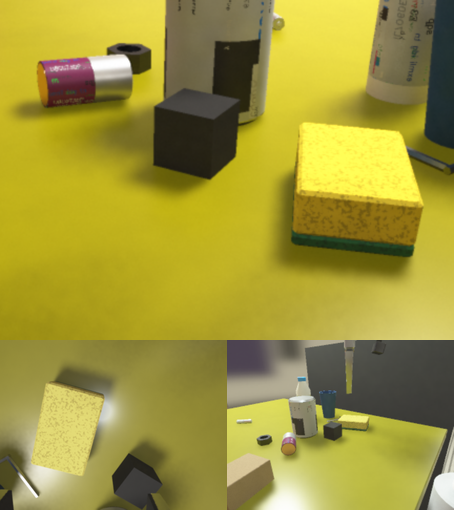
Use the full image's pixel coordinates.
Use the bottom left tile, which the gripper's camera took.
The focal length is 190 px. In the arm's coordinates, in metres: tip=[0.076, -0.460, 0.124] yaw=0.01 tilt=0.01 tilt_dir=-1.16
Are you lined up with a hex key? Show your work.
Hex key: pixel (17, 470)
Going straight down, the gripper lands at: (88, 445)
Offset right in the image ≈ -0.089 m
Offset up in the image ≈ -0.046 m
Image right, in the arm's axes = (cos(yaw), sin(yaw)) = (cos(0.01), sin(0.01)) = (1.000, 0.010)
Image up, in the arm's axes = (-sin(yaw), cos(yaw)) = (-0.010, 1.000)
Move = offset right × image right + offset up × image up = -0.089 × (1.000, 0.010) + (-0.046) × (-0.010, 1.000) = (-0.089, -0.047) m
New position = tip + move = (0.076, -0.460) + (-0.089, -0.047) = (-0.013, -0.507) m
Length of the move = √((-0.089)² + (-0.047)²) = 0.101 m
Lined up (within 0.02 m)? 0.101 ≥ 0.02, so no
